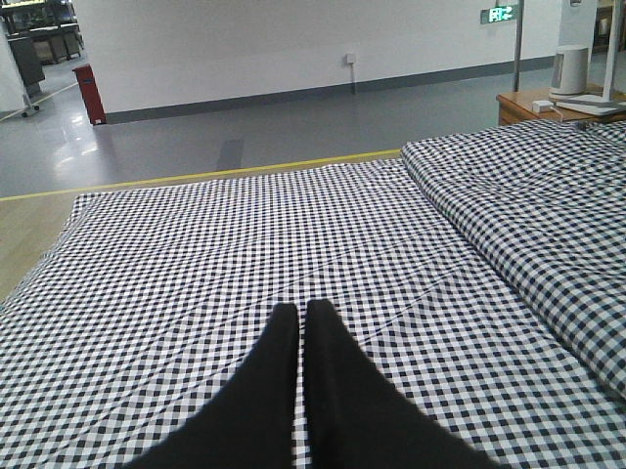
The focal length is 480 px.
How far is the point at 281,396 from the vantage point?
0.076 m

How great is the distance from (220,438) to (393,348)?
72.8 centimetres

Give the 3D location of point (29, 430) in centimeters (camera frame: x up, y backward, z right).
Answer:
(-30.7, -69.2, -39.0)

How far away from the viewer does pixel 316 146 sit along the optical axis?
11.081 ft

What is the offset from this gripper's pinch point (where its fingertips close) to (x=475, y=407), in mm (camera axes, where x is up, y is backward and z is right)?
(-224, -519, 225)

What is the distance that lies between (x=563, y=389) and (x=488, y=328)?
142 millimetres

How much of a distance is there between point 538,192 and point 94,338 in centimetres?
92.6

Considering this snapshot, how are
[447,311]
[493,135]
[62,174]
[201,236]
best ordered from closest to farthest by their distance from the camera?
[447,311], [201,236], [493,135], [62,174]

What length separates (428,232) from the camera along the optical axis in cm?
106.9

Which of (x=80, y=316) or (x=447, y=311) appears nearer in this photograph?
(x=447, y=311)

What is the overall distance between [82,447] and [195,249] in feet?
1.745

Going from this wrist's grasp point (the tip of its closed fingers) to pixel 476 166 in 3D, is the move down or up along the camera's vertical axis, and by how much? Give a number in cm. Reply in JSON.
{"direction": "up", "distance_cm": 15.2}

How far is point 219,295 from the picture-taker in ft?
3.098

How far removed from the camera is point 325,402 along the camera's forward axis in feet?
0.250

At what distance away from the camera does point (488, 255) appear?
91.2cm

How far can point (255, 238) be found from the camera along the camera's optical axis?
114.0 cm

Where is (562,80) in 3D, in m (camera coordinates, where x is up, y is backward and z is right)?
(0.515, -1.867, 0.992)

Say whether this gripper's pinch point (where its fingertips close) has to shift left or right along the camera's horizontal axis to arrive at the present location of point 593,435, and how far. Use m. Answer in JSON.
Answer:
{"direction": "right", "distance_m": 0.345}

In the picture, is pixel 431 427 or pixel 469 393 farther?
pixel 469 393

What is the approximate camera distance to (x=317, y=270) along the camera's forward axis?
3.231ft

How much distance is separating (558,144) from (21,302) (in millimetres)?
1298

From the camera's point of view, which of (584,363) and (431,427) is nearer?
(431,427)

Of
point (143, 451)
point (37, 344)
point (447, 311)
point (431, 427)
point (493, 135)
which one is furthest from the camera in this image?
point (493, 135)

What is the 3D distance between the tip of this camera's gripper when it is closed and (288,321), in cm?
1.7

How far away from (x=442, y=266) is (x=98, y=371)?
64.1cm

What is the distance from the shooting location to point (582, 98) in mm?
1795

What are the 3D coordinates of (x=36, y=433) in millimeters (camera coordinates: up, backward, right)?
(-308, -684, -376)
